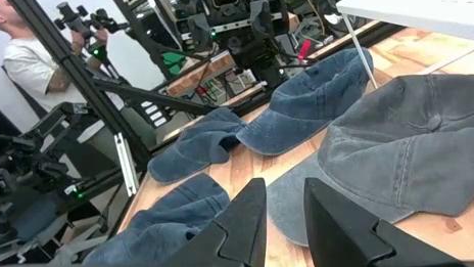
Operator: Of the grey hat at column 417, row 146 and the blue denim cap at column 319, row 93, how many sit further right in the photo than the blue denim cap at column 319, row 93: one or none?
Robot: one
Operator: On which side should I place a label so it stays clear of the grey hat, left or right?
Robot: left
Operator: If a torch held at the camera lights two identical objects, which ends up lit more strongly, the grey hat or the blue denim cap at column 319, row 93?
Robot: the grey hat
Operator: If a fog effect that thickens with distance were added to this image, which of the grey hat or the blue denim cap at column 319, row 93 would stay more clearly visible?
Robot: the grey hat
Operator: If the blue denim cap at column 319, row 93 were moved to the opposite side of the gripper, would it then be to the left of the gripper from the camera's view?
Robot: yes
